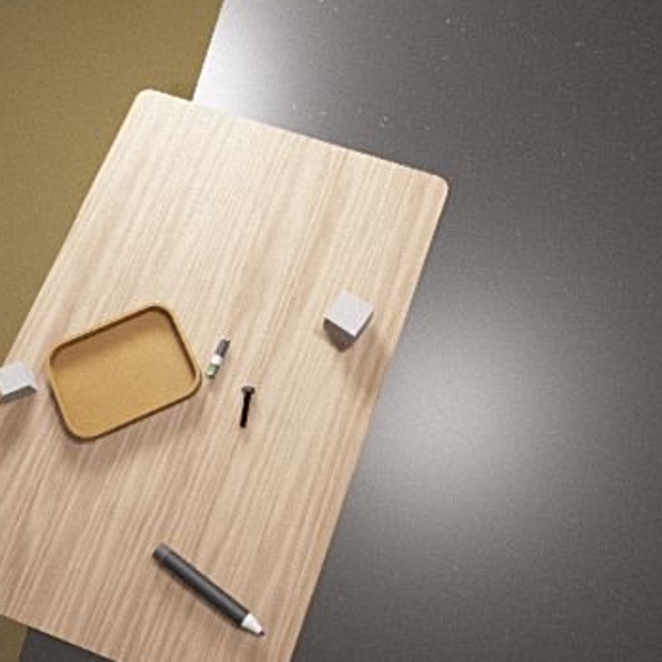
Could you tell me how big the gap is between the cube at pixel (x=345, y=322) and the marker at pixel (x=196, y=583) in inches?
11.2 inches
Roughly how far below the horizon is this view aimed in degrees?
70°
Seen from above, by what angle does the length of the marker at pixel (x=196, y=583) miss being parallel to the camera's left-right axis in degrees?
35°
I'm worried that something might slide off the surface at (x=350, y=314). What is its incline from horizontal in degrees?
0°
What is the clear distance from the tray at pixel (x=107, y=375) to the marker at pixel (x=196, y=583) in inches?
5.0 inches
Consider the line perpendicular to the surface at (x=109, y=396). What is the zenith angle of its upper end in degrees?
0°
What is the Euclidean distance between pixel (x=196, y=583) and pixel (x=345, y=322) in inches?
11.9 inches
